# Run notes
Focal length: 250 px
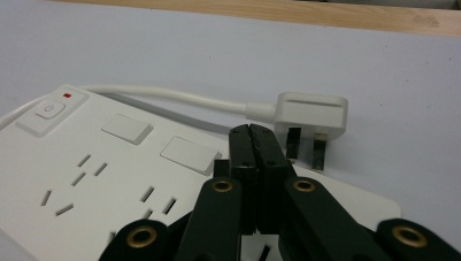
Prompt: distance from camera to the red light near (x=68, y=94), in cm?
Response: 16.4

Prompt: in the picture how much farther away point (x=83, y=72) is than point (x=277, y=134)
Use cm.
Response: 7.8

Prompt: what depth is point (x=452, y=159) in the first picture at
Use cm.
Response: 13.6

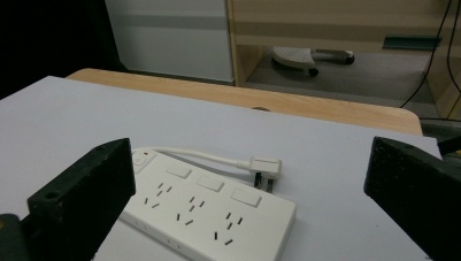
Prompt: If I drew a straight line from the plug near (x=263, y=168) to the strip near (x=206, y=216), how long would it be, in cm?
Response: 8.1

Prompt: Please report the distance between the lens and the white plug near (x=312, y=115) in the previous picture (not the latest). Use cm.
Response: 12.4

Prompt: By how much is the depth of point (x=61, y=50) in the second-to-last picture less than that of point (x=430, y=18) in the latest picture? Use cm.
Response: 83.1

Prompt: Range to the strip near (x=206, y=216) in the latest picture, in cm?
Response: 24.3

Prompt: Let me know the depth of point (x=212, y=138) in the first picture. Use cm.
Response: 12.9

